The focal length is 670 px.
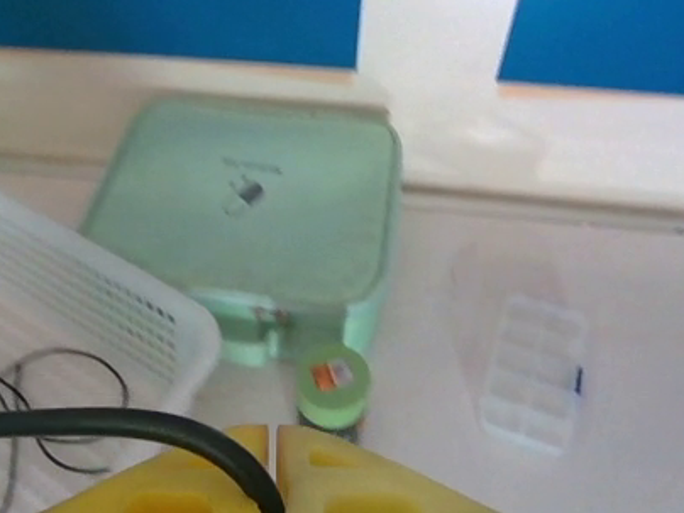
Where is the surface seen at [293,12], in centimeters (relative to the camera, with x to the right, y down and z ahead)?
(-4.1, -20.9, 56.1)

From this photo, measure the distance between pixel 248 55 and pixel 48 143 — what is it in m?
0.267

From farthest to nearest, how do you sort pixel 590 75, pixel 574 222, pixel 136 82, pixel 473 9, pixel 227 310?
1. pixel 574 222
2. pixel 136 82
3. pixel 590 75
4. pixel 473 9
5. pixel 227 310

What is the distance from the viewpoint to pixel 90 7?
0.567 meters

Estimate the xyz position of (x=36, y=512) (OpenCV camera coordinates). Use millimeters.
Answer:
(-220, 185, 466)

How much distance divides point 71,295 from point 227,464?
49.9 centimetres

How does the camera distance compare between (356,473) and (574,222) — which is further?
(574,222)

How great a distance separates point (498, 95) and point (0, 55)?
1.574ft

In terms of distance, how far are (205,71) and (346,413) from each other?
1.169ft

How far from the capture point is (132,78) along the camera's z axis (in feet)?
2.059

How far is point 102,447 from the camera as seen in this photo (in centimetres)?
49.7

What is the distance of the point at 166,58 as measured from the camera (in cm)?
60.5

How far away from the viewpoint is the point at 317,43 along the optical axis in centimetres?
58.2

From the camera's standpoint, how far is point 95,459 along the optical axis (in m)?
0.491

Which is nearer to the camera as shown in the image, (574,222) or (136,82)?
(136,82)

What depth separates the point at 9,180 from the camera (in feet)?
2.234

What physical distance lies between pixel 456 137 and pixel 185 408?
38.0 cm

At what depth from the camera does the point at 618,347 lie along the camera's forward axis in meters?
0.590

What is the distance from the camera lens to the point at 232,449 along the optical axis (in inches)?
2.98

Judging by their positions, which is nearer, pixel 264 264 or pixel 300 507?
pixel 300 507

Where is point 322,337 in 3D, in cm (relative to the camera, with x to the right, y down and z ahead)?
(-1.6, 6.2, 52.0)

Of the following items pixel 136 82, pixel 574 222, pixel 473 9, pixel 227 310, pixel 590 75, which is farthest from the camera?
pixel 574 222

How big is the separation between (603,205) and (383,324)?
283mm
